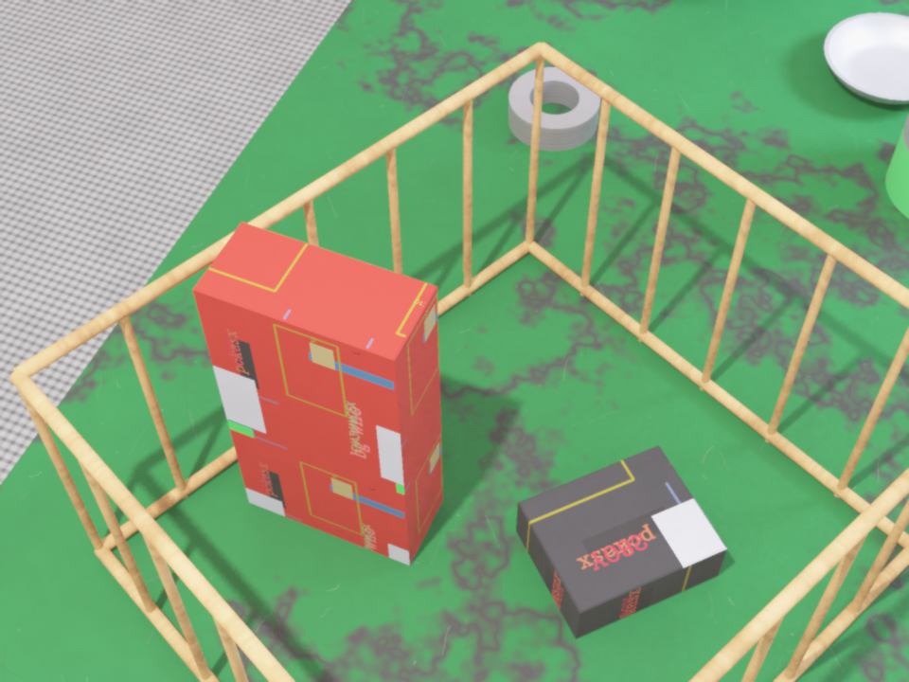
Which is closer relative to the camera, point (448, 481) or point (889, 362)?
point (448, 481)

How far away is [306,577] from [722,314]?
246 mm

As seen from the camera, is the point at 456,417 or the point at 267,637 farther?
the point at 456,417

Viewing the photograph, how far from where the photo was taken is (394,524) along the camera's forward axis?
601 millimetres

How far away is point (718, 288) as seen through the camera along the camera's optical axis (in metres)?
0.736

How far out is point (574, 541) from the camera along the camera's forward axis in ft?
1.981

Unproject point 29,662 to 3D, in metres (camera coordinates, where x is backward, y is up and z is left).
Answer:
(-0.600, -0.152, 0.201)

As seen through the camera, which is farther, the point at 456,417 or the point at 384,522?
the point at 456,417

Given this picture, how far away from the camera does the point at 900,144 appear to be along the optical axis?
2.489 ft

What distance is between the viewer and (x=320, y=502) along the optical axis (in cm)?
61.6

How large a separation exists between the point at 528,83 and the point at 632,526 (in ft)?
1.083

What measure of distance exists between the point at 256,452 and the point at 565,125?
0.312 m

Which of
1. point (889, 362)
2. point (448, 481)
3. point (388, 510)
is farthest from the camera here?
point (889, 362)

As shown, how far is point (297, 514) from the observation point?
2.093ft

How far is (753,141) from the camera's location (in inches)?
31.89

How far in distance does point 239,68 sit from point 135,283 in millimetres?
399

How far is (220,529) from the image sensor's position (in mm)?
642

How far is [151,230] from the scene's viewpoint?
1.587 m

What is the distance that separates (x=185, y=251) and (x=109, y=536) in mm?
196

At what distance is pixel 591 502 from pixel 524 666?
84mm

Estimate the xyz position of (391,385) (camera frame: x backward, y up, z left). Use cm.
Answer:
(-50.8, -1.8, 2.5)

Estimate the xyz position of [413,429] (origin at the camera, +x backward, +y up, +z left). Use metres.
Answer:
(-0.552, -0.038, 0.018)

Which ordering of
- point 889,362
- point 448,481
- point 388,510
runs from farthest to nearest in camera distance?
point 889,362 > point 448,481 > point 388,510
